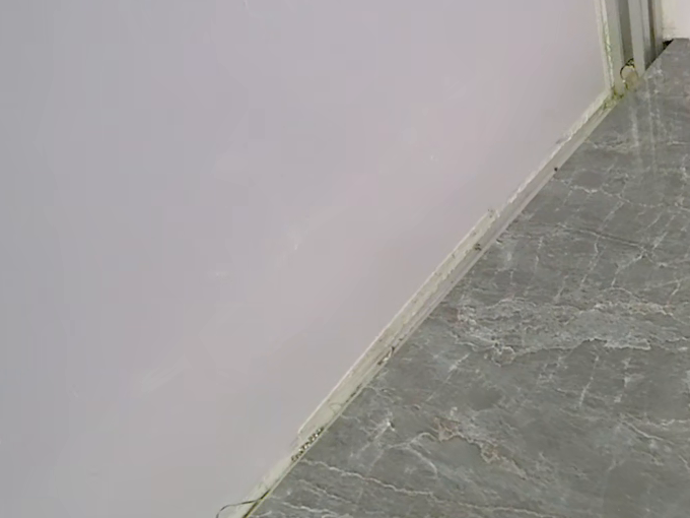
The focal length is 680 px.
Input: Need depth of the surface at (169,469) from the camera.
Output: 13.0 inches
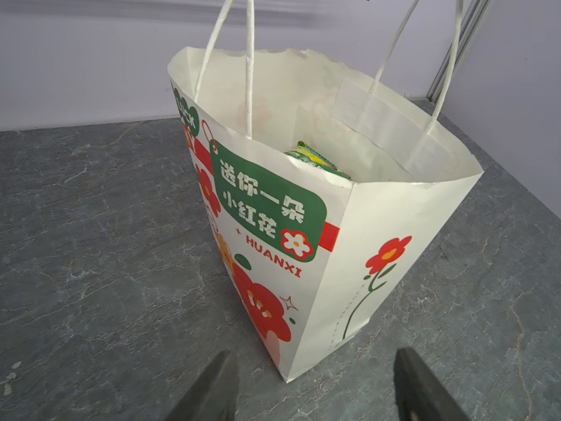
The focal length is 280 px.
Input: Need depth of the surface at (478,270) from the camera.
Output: 17.8 inches
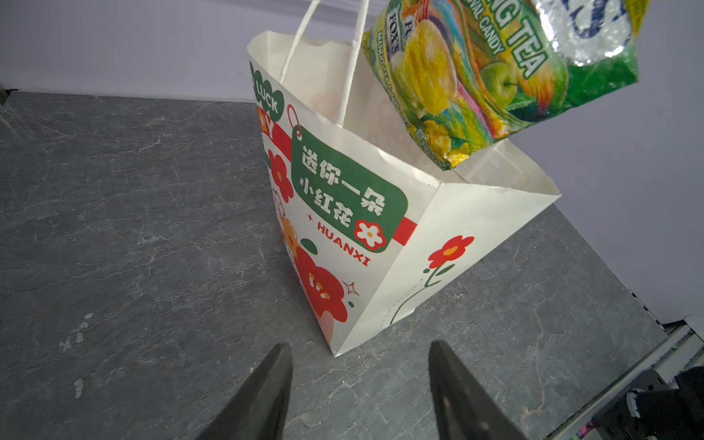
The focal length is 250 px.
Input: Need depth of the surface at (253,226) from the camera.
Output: 15.7 inches
